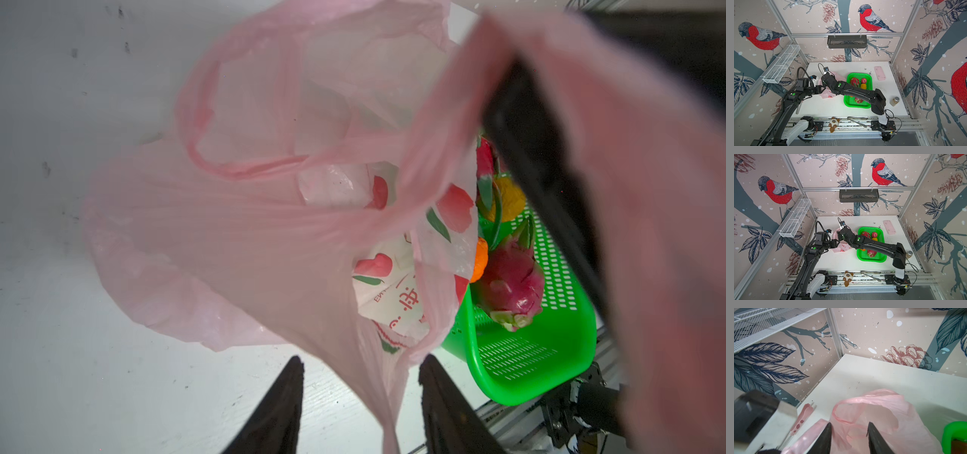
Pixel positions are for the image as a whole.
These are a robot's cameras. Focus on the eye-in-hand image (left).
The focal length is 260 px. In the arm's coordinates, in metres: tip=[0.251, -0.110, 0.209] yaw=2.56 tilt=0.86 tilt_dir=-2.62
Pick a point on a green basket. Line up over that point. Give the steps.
Green basket: at (529, 377)
Spot straight below the gripper: (274, 327)
Offset right in the picture ≈ 0.291 m
Offset up in the picture ≈ -0.061 m
Picture right, in the arm's axes = (cos(yaw), sin(yaw)) = (cos(2.56), sin(2.56)) = (-0.836, 0.549)
Picture up, in the arm's axes = (-sin(yaw), cos(yaw)) = (-0.549, -0.836)
Move = offset right × picture right + offset up × picture up = 0.291 × (-0.836, 0.549) + (-0.061) × (-0.549, -0.836) = (-0.210, 0.211) m
New position = tip + move = (0.251, -0.110) + (-0.210, 0.211) = (0.041, 0.101) m
Length of the move = √((-0.210)² + 0.211²) = 0.298 m
Lined up already (within 0.02 m)? 0.298 ≥ 0.02, so no
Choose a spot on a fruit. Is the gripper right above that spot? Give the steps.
Fruit: at (510, 275)
Spot straight below the gripper: (274, 327)
Offset right in the picture ≈ 0.288 m
Offset up in the picture ≈ 0.052 m
Picture right, in the arm's axes = (cos(yaw), sin(yaw)) = (cos(2.56), sin(2.56)) = (-0.836, 0.549)
Picture up, in the arm's axes = (-sin(yaw), cos(yaw)) = (-0.549, -0.836)
Move = offset right × picture right + offset up × picture up = 0.288 × (-0.836, 0.549) + 0.052 × (-0.549, -0.836) = (-0.269, 0.115) m
New position = tip + move = (0.251, -0.110) + (-0.269, 0.115) = (-0.018, 0.005) m
Length of the move = √((-0.269)² + 0.115²) = 0.293 m
Lined up (within 0.02 m)? 0.293 ≥ 0.02, so no
